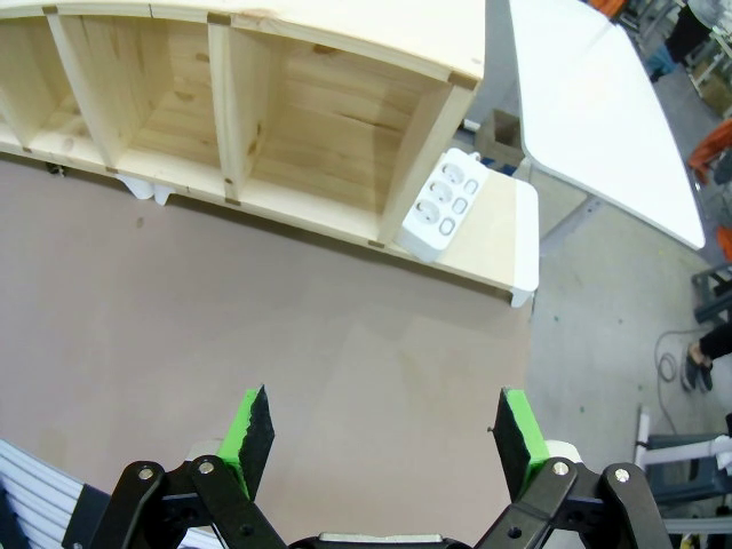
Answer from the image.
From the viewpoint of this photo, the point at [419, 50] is 267 millimeters away.
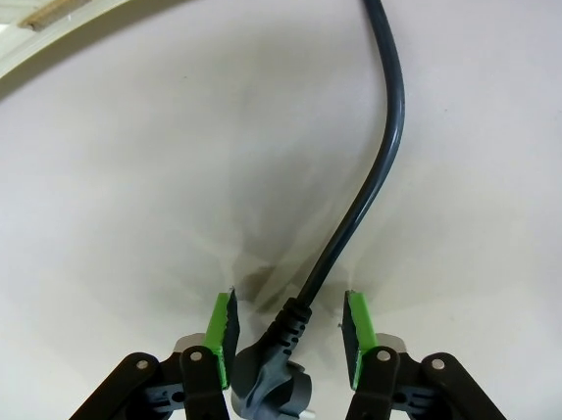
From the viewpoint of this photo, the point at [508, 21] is 111 millimeters away.
